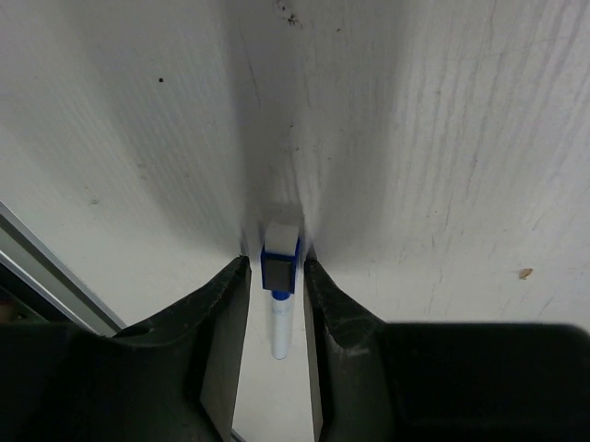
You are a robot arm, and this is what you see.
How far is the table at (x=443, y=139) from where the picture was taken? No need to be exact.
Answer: 4 in.
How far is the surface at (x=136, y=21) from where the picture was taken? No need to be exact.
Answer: 3 in.
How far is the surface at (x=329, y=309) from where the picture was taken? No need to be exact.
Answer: 3 in.
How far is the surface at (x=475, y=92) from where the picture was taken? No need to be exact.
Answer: 3 in.
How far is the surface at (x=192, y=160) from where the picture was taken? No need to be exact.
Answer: 5 in.
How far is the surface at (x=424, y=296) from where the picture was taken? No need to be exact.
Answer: 6 in.
